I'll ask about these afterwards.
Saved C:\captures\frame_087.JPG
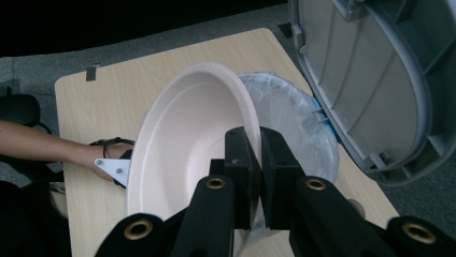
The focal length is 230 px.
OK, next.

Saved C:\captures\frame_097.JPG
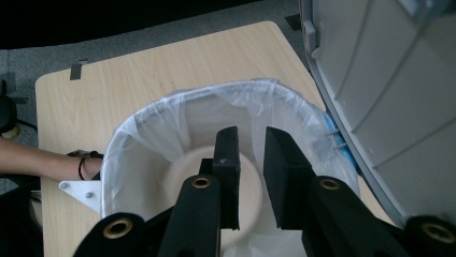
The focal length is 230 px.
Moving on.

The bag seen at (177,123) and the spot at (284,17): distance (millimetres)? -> distance from the bag seen at (177,123) to the spot at (284,17) is roughly 1590 mm
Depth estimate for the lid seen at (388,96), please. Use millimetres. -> The camera's distance to the lid seen at (388,96) comes out to 133 mm.
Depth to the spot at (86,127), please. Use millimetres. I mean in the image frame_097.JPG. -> The camera is separated from the spot at (86,127) by 472 mm.
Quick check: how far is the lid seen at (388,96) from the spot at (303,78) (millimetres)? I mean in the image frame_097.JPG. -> A straight line from the lid seen at (388,96) to the spot at (303,78) would be 442 mm long.
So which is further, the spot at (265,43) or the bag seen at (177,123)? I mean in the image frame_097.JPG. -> As for the spot at (265,43) and the bag seen at (177,123), the farther away is the spot at (265,43).
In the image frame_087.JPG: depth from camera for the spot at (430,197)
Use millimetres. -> The spot at (430,197) sits 1189 mm from the camera.
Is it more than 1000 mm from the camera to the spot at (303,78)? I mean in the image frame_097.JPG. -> no
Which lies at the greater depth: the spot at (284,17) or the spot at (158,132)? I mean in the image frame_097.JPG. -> As for the spot at (284,17) and the spot at (158,132), the farther away is the spot at (284,17).
